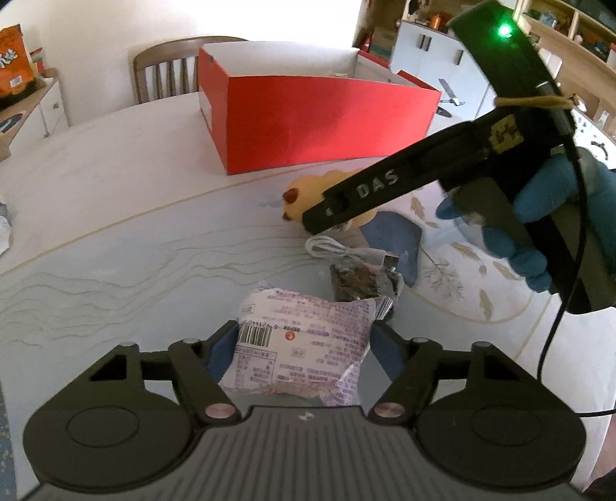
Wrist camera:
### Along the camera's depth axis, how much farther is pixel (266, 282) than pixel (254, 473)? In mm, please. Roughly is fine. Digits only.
181

